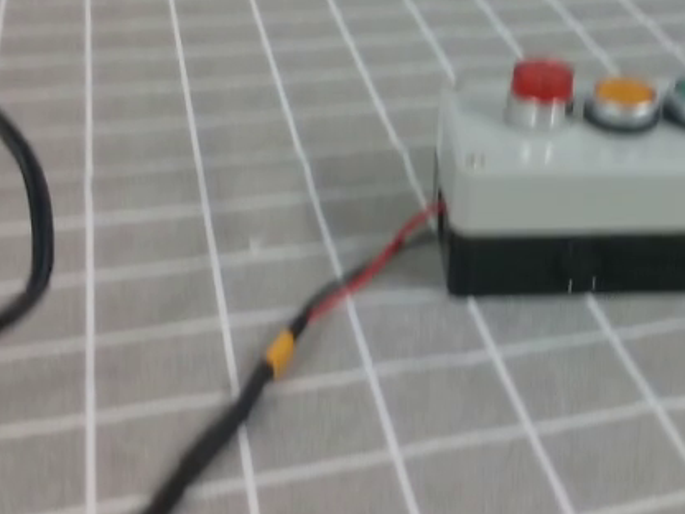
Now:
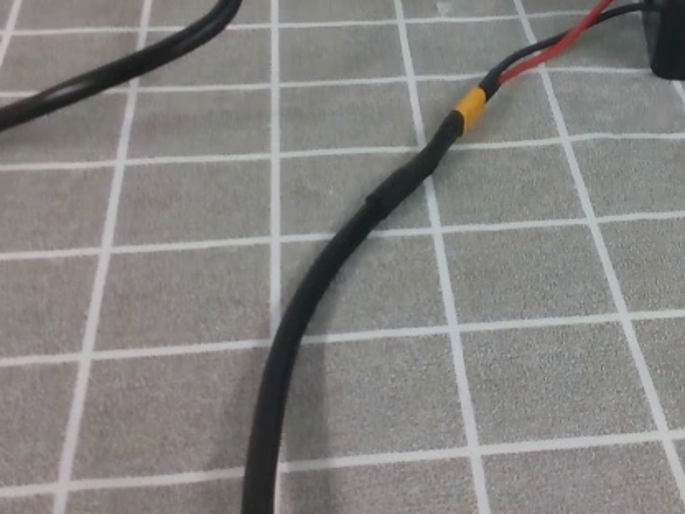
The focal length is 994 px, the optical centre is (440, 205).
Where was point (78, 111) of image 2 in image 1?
out of view
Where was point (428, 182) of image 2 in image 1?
[242, 429]
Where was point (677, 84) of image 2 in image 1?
[471, 303]
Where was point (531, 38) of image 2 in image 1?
[337, 269]
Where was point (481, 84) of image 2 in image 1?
[290, 326]
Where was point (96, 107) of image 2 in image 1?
out of view
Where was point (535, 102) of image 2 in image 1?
[342, 334]
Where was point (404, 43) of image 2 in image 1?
[218, 286]
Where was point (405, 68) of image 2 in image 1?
[219, 311]
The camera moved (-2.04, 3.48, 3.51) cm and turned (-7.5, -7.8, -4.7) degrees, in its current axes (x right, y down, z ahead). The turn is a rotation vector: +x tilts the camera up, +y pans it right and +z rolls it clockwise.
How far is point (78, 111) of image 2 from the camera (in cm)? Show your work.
Same point in image 1: out of view, so can't triangulate
Depth ~ 34.4 cm
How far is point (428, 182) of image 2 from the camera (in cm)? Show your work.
Same point in image 1: (242, 429)
Lens distortion: small
Corrected for the turn = (242, 429) rotated by (7.5, 7.8, 4.7) degrees = (371, 282)
Parallax in y = 282 - 182 = 100 px
Pixels from centre = 282 - 205 = 77 px
Depth = (focal length * move down - pixels from centre * move ahead) / parallax = (994 * 3.48 - 77 * 3.51) / 100 = (3459.12 - 270.27) / 100 = 3188.85 / 100 = 31.9 cm
